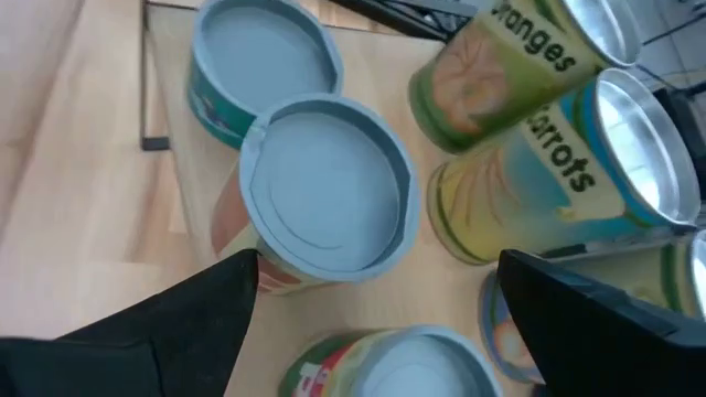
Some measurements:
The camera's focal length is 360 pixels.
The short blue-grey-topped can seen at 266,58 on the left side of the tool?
Yes
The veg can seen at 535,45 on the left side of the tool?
No
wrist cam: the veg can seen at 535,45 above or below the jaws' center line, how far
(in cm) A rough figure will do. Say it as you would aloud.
Six centimetres up
